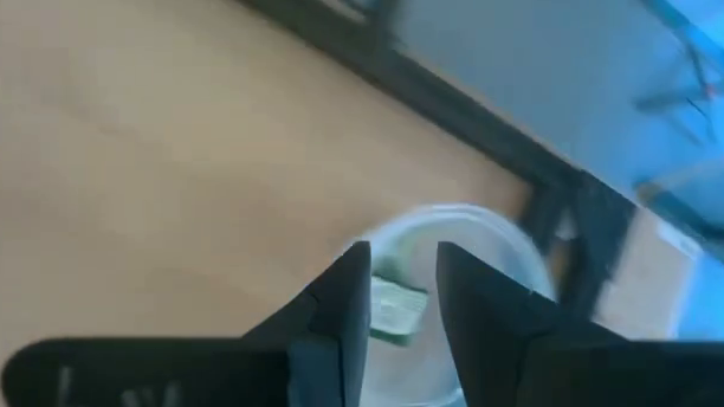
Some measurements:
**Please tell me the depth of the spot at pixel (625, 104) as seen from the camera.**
About 54.0in.

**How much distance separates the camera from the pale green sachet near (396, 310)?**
About 9.2in.

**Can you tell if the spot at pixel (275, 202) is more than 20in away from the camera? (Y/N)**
N.

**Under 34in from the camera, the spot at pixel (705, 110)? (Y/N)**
N.

